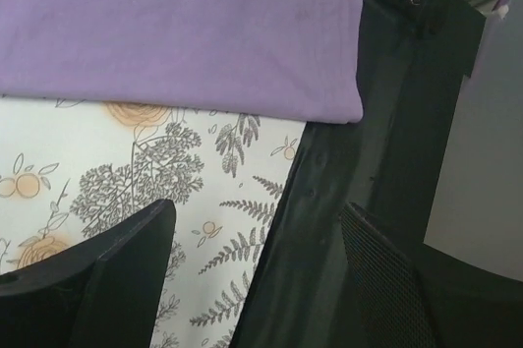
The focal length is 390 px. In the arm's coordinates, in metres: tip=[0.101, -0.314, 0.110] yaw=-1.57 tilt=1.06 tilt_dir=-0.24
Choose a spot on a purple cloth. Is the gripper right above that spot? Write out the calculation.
Purple cloth: pixel (232, 17)
Going straight down, the gripper lands at: (197, 211)
Error right in the image ≈ 0.019 m
Error up in the image ≈ 0.127 m
Image right, in the arm's axes = (cos(yaw), sin(yaw)) = (cos(-1.57), sin(-1.57)) = (0.001, -1.000)
Image up, in the arm's axes = (-sin(yaw), cos(yaw)) = (1.000, 0.001)
Move = error right × image right + error up × image up = 0.019 × (0.001, -1.000) + 0.127 × (1.000, 0.001) = (0.127, -0.019) m
New position = tip + move = (0.101, -0.314) + (0.127, -0.019) = (0.228, -0.333) m
Distance to move = √(0.127² + (-0.019)²) = 0.128 m
Lined up (within 0.02 m)? 0.128 ≥ 0.02, so no
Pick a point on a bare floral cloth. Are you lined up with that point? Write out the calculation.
Bare floral cloth: pixel (48, 173)
Going straight down, the gripper lands at: (197, 211)
Error right in the image ≈ -0.082 m
Error up in the image ≈ 0.019 m
Image right, in the arm's axes = (cos(yaw), sin(yaw)) = (cos(-1.57), sin(-1.57)) = (0.001, -1.000)
Image up, in the arm's axes = (-sin(yaw), cos(yaw)) = (1.000, 0.001)
Move = error right × image right + error up × image up = -0.082 × (0.001, -1.000) + 0.019 × (1.000, 0.001) = (0.019, 0.082) m
New position = tip + move = (0.101, -0.314) + (0.019, 0.082) = (0.120, -0.232) m
Distance to move = √(0.019² + 0.082²) = 0.084 m
Lined up (within 0.02 m)? 0.084 ≥ 0.02, so no
